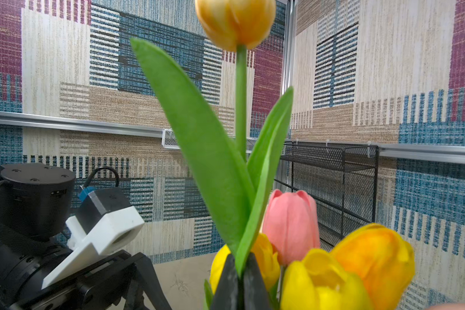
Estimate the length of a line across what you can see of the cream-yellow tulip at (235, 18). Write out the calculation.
True size ≈ 3.6 cm
Opposite edges: (198, 18), (274, 18)
Apparent size = 274 − 198 = 76 px
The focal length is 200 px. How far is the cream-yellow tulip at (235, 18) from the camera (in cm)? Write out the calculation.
Distance from the camera = focal length × true size ÷ apparent size = 200 × 3.6 ÷ 76 = 9.5 cm
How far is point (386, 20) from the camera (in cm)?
49.2
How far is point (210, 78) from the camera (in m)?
0.710
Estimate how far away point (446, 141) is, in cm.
40.1
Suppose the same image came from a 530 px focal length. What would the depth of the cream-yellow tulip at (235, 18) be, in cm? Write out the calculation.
Distance from the camera = focal length × true size ÷ apparent size = 530 × 3.6 ÷ 76 = 25.1 cm
